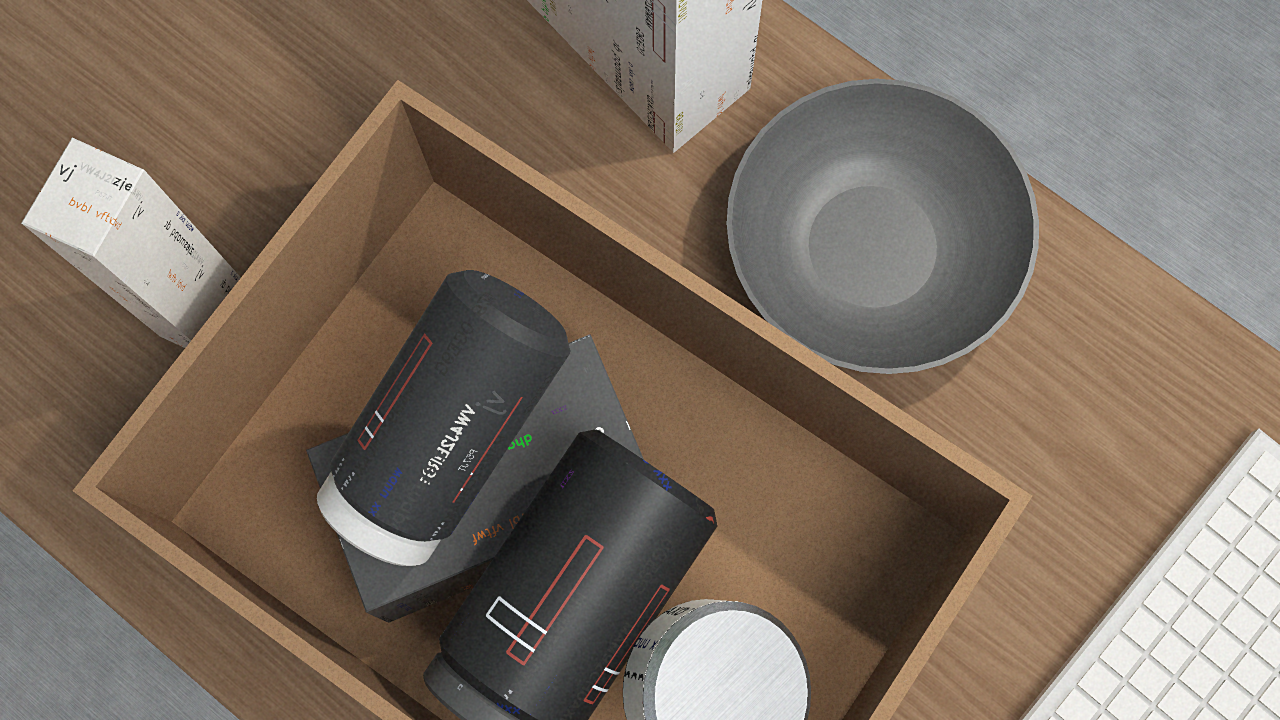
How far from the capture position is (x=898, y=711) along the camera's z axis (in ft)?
2.668

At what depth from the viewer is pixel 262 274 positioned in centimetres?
75.3

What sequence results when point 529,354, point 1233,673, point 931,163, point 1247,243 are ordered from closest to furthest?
point 529,354 < point 1233,673 < point 931,163 < point 1247,243

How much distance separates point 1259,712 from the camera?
79.4 cm

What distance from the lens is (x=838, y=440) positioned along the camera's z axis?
82.6 centimetres

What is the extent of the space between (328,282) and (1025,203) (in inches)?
15.33

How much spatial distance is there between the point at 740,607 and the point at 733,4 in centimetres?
30.4

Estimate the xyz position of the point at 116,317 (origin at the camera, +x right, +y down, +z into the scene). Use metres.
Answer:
(-0.303, -0.025, 0.874)

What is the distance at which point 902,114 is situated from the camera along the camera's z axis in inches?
34.19

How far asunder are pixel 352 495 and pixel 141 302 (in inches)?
6.14

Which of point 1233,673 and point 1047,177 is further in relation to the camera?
point 1047,177

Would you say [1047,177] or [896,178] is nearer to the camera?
[896,178]

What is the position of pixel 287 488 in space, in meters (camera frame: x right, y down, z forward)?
(-0.197, 0.072, 0.845)

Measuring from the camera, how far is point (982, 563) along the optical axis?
0.713 meters

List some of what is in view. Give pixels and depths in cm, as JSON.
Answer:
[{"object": "jar", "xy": [570, 588], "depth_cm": 69.0}]

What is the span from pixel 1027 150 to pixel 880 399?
116.3cm

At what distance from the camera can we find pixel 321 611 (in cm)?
82.8

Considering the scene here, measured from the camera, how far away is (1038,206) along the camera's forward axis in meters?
0.883
